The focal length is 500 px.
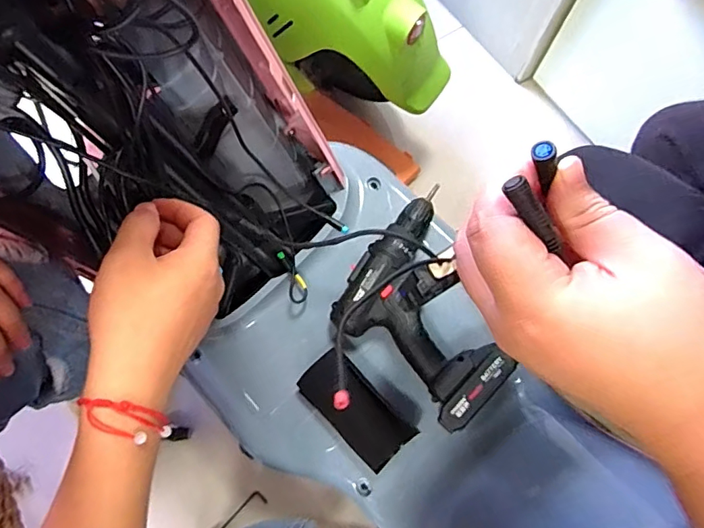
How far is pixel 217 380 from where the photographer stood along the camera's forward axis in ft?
2.028

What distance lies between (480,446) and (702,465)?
378 mm

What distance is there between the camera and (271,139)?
568mm

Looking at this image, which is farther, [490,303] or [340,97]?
[340,97]

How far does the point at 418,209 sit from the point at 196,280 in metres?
0.343

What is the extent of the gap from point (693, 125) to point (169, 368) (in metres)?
0.686

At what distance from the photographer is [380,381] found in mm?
592

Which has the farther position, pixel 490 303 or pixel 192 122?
pixel 192 122

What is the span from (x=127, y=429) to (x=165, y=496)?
1.972 ft

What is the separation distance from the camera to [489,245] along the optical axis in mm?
192

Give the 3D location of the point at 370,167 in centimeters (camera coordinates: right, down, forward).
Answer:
(2.5, -12.7, 65.1)

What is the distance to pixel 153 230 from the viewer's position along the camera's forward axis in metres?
0.308

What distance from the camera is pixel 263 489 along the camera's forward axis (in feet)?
2.539

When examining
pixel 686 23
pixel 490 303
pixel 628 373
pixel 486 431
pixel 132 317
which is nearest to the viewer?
pixel 628 373

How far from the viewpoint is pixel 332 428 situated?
0.587m

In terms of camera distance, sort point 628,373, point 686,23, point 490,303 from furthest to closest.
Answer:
point 686,23, point 490,303, point 628,373

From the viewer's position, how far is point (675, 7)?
790 mm

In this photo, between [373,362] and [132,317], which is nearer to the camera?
[132,317]

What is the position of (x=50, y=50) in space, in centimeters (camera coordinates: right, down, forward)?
(-18.9, -13.4, 31.2)

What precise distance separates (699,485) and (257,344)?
1.631 ft

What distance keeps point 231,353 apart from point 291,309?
93mm

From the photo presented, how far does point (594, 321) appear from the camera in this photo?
17.7 centimetres

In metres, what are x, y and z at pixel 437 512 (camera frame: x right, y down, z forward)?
(0.090, 0.262, 0.527)
